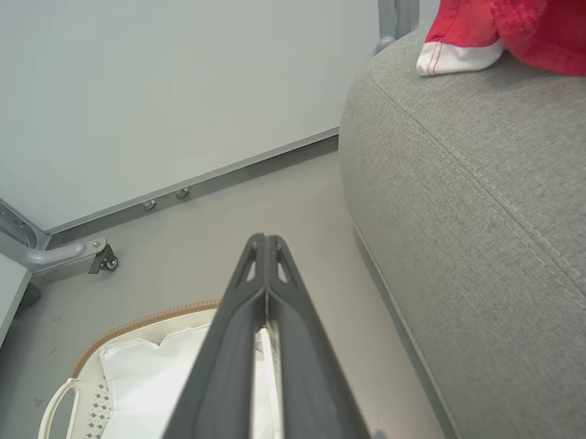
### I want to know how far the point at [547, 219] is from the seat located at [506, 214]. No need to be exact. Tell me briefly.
Somewhere around 0.02m.

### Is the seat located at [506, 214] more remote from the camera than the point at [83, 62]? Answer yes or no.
no

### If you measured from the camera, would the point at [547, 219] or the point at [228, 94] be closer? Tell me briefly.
The point at [547, 219].

